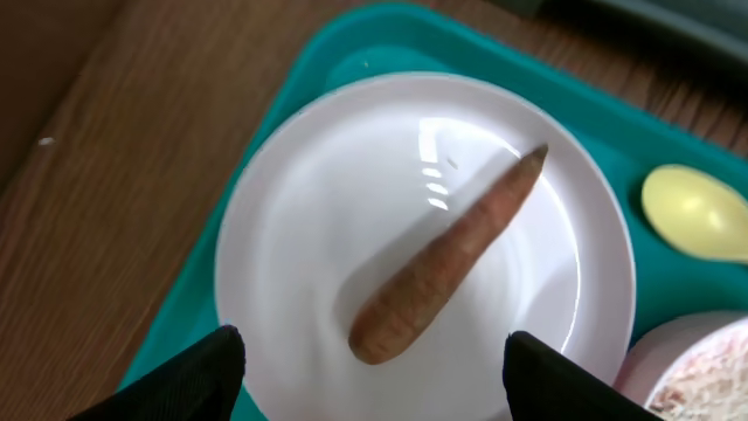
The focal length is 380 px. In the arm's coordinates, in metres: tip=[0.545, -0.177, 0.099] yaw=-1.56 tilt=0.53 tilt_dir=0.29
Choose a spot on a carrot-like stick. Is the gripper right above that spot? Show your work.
Carrot-like stick: pixel (406, 303)
Spot straight below the gripper: (397, 299)
Offset right in the picture: about 0.004 m
Offset up in the picture: about -0.001 m
Picture right, in the arm's axes = (cos(yaw), sin(yaw)) = (cos(-1.56), sin(-1.56)) = (0.011, -1.000)
Picture up, in the arm's axes = (-sin(yaw), cos(yaw)) = (1.000, 0.011)
Move = offset right * picture right + offset up * picture up = 0.004 * (0.011, -1.000) + (-0.001) * (1.000, 0.011) = (-0.001, -0.004) m
Target = tip + move = (0.545, -0.177) + (-0.001, -0.004) = (0.544, -0.181) m
Distance to move = sqrt((-0.001)^2 + (-0.004)^2) = 0.004 m
Lined up (within 0.02 m)? 0.004 < 0.02, so yes
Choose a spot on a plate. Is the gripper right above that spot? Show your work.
Plate: pixel (375, 165)
Spot straight below the gripper: (397, 299)
Offset right in the picture: about -0.014 m
Offset up in the picture: about 0.062 m
Picture right, in the arm's axes = (cos(yaw), sin(yaw)) = (cos(-1.56), sin(-1.56)) = (0.011, -1.000)
Picture up, in the arm's axes = (-sin(yaw), cos(yaw)) = (1.000, 0.011)
Move = offset right * picture right + offset up * picture up = -0.014 * (0.011, -1.000) + 0.062 * (1.000, 0.011) = (0.062, 0.015) m
Target = tip + move = (0.545, -0.177) + (0.062, 0.015) = (0.607, -0.162) m
Distance to move = sqrt(0.062^2 + 0.015^2) = 0.064 m
Lined up (within 0.02 m)? 0.064 >= 0.02, so no
